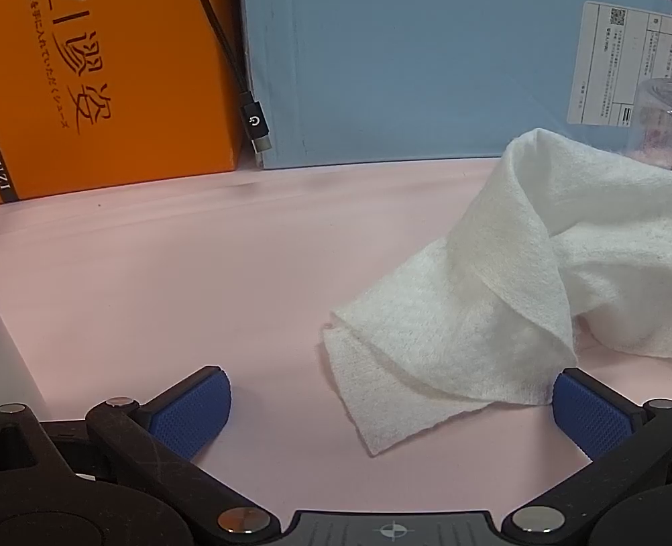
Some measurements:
[request] 200 mm — is pixel (504, 461) closer than that to the camera?
[reply] Yep
[request] For pixel (235, 27) and pixel (358, 410), whose distance to the camera is larger?
[reply] Pixel (235, 27)
[request] Could you estimate how far pixel (379, 51) is from the camera?
[reply] Around 234 mm
[request] Where along the depth axis is pixel (171, 26), counting from the camera?
[reply] Around 220 mm
